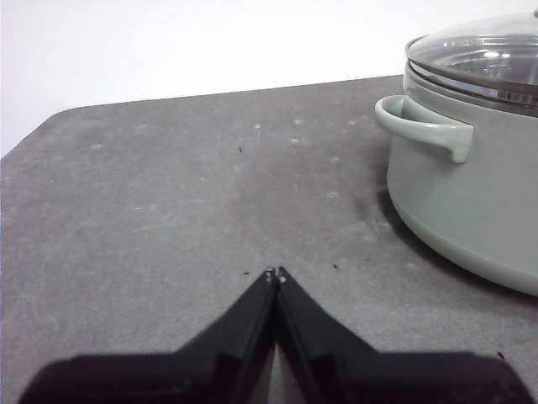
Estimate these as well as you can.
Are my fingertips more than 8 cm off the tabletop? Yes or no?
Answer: Yes
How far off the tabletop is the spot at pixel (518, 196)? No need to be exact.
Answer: Its height is 9 cm.
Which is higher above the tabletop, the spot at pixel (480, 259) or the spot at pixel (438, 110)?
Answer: The spot at pixel (438, 110) is higher.
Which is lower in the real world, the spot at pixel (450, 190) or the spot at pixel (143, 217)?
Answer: The spot at pixel (143, 217) is lower.
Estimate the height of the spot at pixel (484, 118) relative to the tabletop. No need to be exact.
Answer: Its height is 13 cm.
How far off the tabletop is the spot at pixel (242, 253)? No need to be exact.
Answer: It's 0 cm up.
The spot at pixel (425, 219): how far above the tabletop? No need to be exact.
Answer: It's 4 cm up.
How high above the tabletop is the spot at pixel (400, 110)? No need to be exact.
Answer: Its height is 11 cm.
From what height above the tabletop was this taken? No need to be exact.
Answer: The camera is at 21 cm.
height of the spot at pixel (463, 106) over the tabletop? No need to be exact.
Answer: It's 13 cm up.
